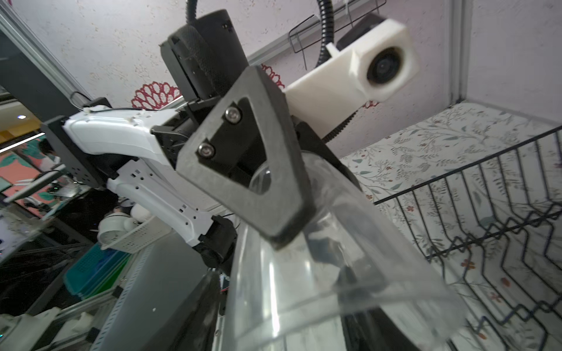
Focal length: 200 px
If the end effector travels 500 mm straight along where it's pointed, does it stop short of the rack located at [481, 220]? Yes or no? no
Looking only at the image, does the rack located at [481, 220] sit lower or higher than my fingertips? Higher
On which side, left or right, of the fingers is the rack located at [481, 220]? Right!
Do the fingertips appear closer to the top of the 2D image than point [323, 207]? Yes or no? No
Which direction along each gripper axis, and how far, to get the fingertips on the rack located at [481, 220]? Right 358 mm, down 140 mm, forward 206 mm
